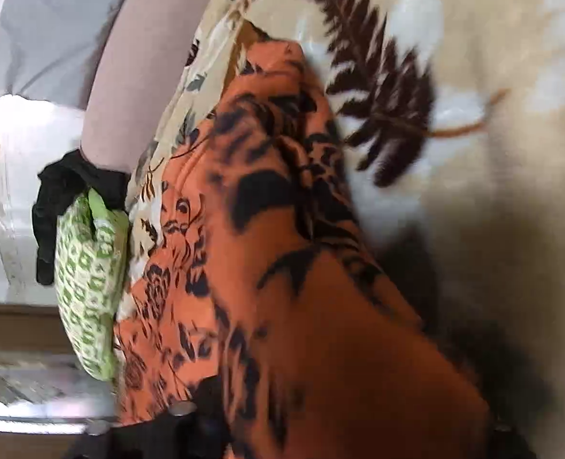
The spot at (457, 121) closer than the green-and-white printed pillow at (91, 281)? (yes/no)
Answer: Yes
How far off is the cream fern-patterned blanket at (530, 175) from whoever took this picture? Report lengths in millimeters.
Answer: 66
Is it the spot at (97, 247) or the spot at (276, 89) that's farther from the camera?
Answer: spot at (97, 247)
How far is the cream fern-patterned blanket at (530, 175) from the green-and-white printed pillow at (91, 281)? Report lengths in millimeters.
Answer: 683
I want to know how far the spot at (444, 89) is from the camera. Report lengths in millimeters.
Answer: 95
